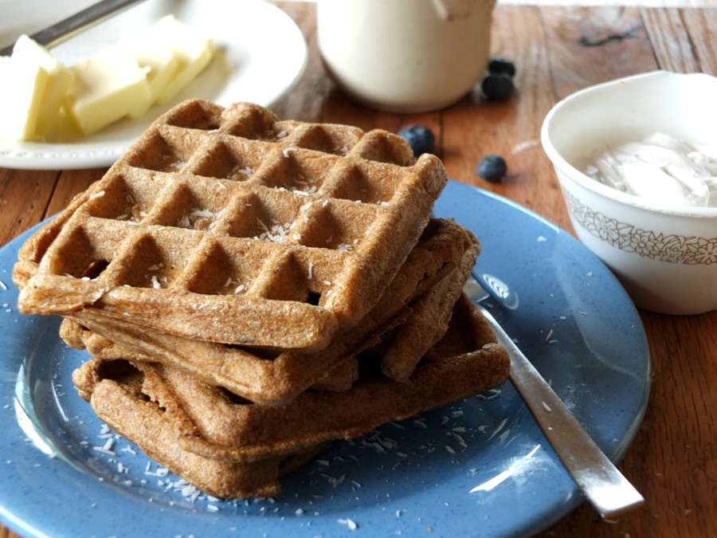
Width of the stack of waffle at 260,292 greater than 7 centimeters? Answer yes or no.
yes
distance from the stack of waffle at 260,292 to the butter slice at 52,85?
I'd say 19 centimeters.
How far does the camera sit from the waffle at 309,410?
That's 29 centimeters.
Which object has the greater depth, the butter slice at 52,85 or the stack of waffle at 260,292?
Probably the butter slice.
